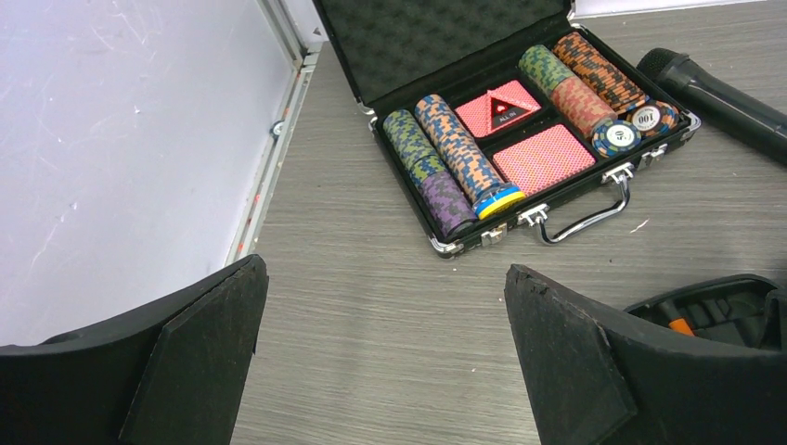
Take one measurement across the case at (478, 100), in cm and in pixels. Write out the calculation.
True size ~ 29.4 cm
Opposite edges: (382, 148), (601, 41)
Size in pixels = sqrt((601 - 382)**2 + (148 - 41)**2) = 244 px
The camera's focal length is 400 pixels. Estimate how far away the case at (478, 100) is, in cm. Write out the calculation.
Distance = focal length * true size / size in pixels = 400 * 29.4 / 244 = 48.2 cm
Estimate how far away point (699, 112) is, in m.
0.428
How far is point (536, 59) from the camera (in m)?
0.477
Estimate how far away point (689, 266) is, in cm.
37.3
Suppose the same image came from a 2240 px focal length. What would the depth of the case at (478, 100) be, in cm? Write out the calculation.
Distance = focal length * true size / size in pixels = 2240 * 29.4 / 244 = 269.9 cm
